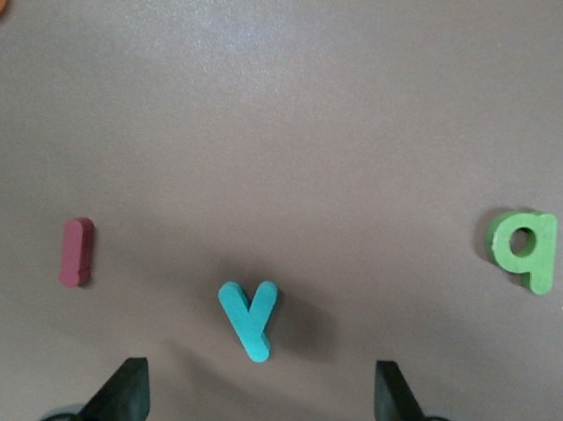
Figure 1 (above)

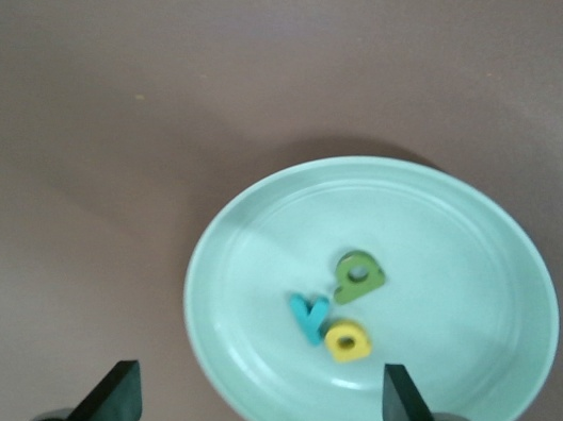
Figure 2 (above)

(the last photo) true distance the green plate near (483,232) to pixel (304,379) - 5.8in
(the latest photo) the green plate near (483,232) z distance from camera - 7.9in
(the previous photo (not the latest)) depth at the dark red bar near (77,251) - 6.6in
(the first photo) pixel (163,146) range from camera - 6.6in
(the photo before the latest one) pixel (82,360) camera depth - 7.1in
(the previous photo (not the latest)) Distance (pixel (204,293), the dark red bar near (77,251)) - 2.1in
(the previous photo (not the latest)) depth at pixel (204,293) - 6.8in
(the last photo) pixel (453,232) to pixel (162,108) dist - 6.7in
